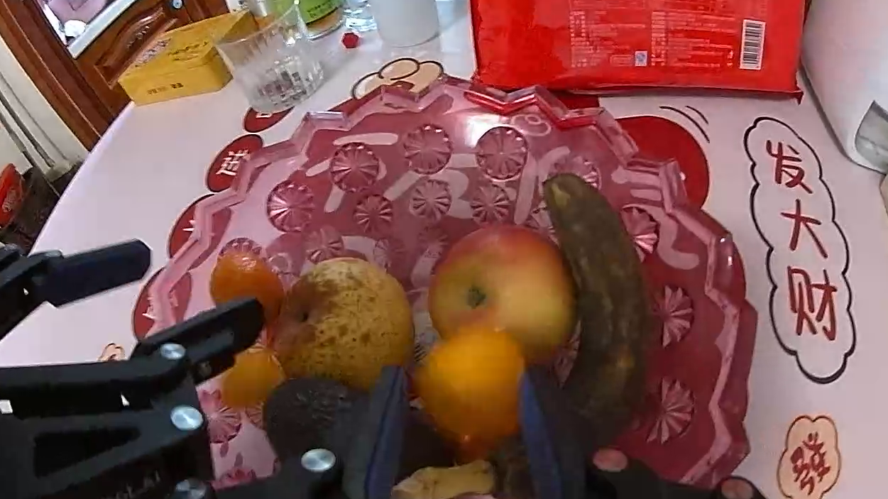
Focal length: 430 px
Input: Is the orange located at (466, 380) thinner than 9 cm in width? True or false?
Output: true
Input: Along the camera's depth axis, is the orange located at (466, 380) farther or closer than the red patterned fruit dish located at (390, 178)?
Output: closer
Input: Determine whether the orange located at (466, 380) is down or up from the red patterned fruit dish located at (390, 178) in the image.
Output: down
